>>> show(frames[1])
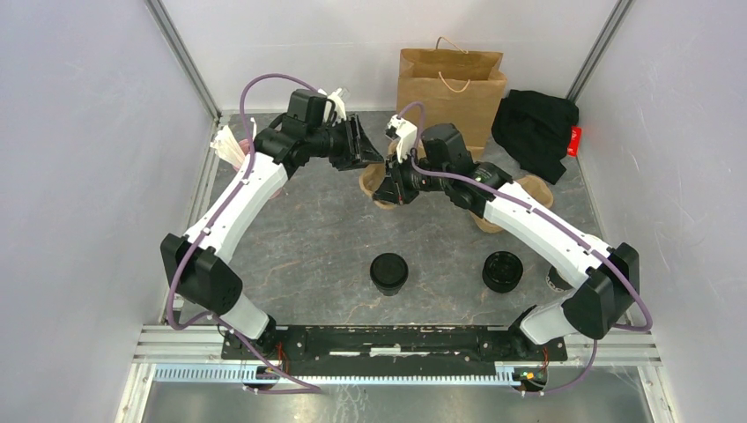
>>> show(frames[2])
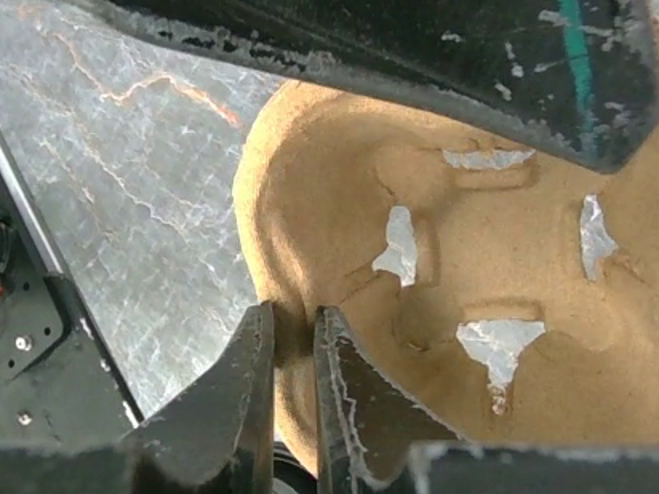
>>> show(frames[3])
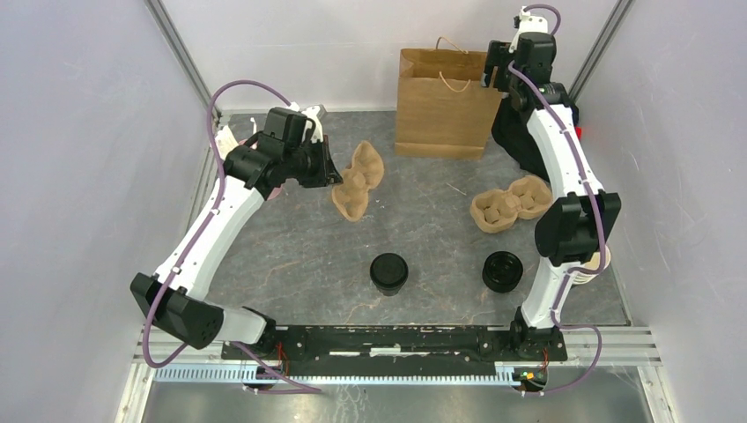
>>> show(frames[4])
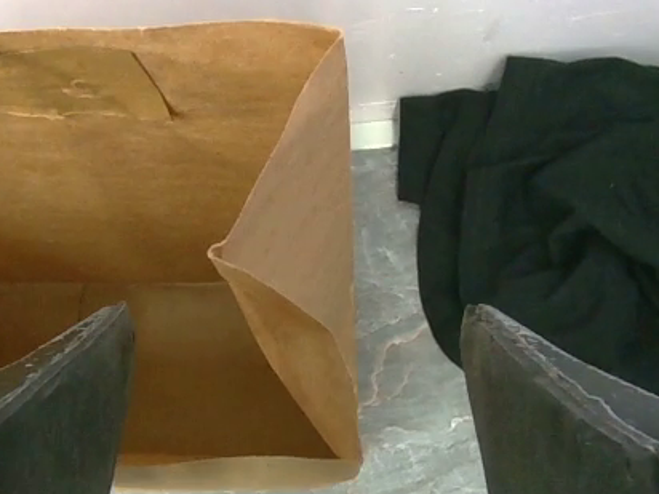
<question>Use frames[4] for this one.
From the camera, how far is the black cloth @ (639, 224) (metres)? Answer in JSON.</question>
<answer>{"result_m": 0.385}</answer>
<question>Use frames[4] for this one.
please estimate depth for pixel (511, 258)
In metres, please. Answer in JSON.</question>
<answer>{"result_m": 0.422}</answer>
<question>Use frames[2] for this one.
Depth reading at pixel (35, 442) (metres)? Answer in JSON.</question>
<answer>{"result_m": 0.479}</answer>
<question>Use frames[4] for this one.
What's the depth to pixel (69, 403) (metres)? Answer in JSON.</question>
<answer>{"result_m": 0.108}</answer>
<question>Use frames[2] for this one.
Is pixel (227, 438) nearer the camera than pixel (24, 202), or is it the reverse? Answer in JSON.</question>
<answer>{"result": "pixel (227, 438)"}</answer>
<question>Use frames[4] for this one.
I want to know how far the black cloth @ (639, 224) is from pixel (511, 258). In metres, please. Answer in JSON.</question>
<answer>{"result_m": 0.074}</answer>
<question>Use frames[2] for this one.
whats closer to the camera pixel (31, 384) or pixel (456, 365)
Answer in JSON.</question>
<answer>{"result": "pixel (456, 365)"}</answer>
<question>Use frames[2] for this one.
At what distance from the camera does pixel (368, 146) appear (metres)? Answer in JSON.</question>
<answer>{"result_m": 0.147}</answer>
